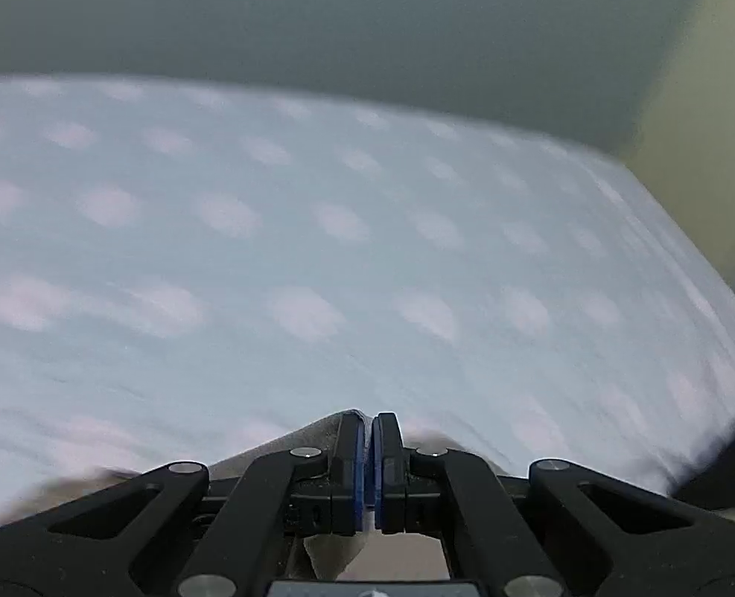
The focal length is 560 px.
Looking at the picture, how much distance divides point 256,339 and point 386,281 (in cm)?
18.2

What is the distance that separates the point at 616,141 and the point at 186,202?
6.397 ft

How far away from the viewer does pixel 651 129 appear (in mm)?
2058

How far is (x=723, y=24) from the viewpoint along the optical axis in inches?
65.21

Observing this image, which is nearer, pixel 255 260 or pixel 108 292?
pixel 108 292

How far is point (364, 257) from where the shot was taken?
2.111ft

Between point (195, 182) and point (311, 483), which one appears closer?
point (311, 483)

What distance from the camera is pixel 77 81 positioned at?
734mm

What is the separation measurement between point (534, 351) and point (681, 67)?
75.01 inches

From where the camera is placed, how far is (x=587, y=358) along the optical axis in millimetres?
642

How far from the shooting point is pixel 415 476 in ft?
0.351

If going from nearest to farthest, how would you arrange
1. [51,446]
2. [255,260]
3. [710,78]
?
[51,446] < [255,260] < [710,78]

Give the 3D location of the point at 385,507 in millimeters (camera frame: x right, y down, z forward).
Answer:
(3, 39, 98)

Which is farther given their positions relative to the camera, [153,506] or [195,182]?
[195,182]

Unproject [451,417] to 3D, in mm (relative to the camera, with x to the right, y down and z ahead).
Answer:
(79, 112, 514)

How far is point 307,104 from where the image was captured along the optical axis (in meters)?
0.896

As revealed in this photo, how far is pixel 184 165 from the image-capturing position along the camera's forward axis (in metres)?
0.661

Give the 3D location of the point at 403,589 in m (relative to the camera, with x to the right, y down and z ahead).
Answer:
(0.004, 0.035, 0.061)

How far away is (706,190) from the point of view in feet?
6.092

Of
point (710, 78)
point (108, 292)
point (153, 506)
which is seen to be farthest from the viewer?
point (710, 78)

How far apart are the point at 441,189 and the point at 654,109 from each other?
5.582 ft

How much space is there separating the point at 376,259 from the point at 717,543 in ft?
1.949
